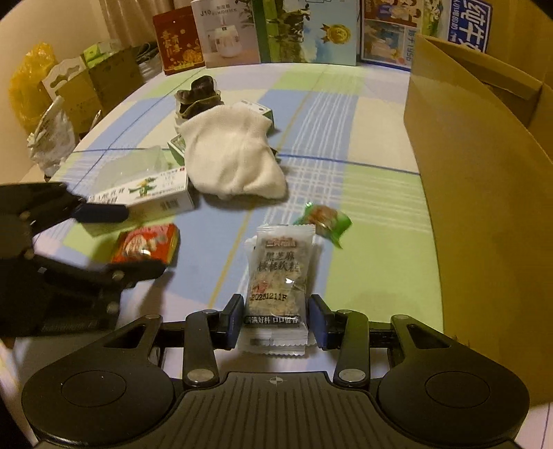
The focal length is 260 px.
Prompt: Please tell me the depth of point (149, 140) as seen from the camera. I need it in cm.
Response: 32.5 cm

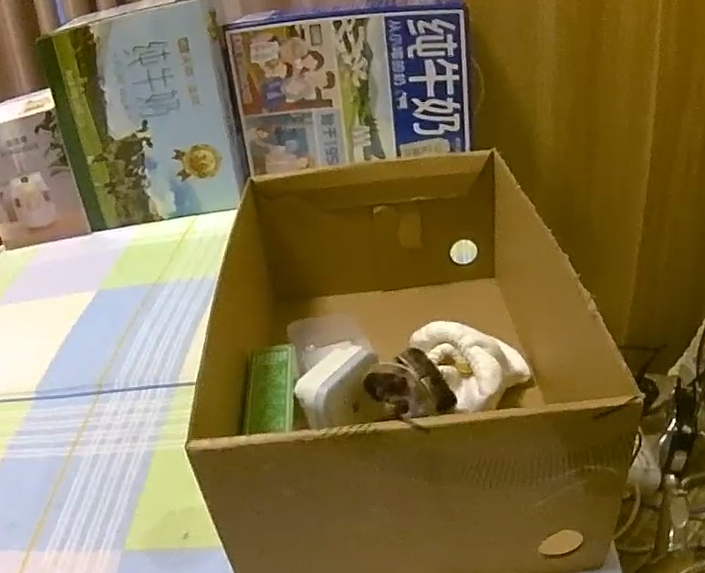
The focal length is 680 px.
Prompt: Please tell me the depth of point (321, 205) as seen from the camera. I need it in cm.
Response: 58.3 cm

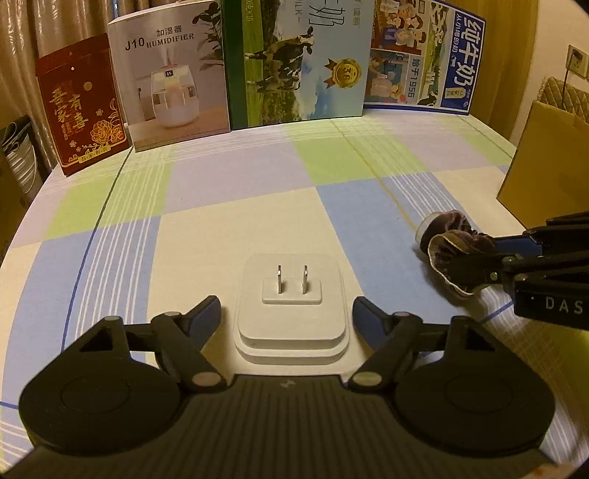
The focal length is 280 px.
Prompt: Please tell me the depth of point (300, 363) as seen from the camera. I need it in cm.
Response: 13.8 cm

